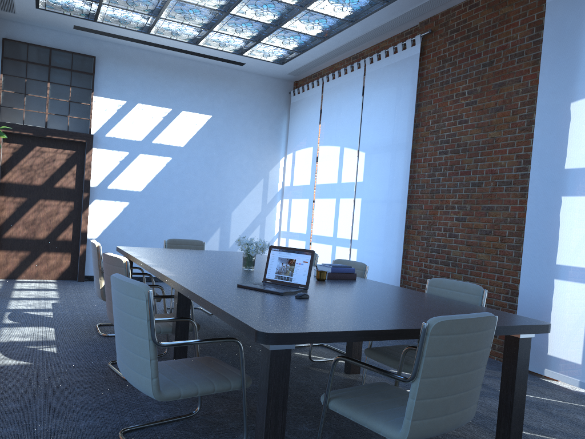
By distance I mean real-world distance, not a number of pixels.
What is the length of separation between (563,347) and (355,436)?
8.24 feet

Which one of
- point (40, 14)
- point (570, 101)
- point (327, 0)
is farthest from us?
point (40, 14)

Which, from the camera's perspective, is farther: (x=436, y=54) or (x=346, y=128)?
(x=346, y=128)

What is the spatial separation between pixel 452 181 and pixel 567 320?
2.10 m

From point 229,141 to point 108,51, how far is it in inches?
99.0

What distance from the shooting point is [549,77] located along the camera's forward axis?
15.7 feet

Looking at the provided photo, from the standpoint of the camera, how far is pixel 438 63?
628 centimetres

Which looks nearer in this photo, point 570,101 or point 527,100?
point 570,101

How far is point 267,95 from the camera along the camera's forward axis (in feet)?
31.9

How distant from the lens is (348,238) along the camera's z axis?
306 inches

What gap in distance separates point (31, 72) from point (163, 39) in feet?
6.91

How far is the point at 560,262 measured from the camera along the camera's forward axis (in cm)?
459

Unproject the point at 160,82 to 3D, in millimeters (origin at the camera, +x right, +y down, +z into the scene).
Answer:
(-2295, -2747, 8824)

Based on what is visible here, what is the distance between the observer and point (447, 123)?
6079mm

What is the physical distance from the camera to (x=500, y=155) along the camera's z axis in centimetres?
535

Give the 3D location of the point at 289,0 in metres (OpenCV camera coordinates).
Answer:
(-0.03, -2.99, 6.32)

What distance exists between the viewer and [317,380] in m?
4.10

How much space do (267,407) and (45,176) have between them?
736cm

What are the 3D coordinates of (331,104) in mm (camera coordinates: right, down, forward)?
(652, -2245, 8432)

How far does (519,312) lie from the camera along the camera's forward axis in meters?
4.95

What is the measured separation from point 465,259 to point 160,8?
517cm

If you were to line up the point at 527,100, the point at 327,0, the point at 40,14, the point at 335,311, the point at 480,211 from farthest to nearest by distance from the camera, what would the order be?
the point at 40,14, the point at 327,0, the point at 480,211, the point at 527,100, the point at 335,311
